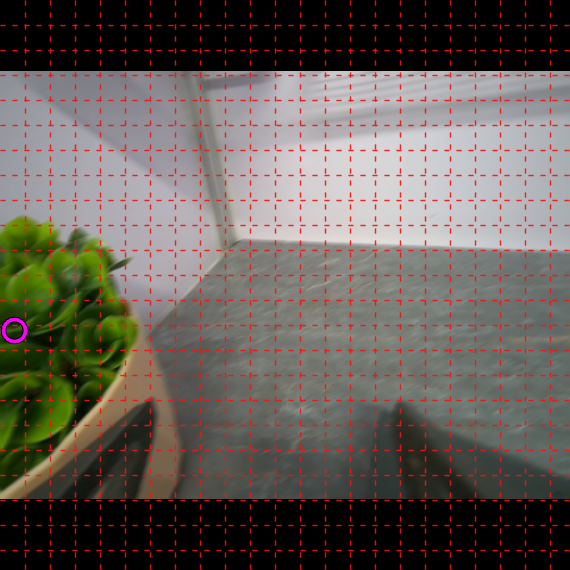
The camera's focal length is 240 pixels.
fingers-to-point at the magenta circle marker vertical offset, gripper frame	up: 27 mm
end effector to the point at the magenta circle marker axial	19 mm
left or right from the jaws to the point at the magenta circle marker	left
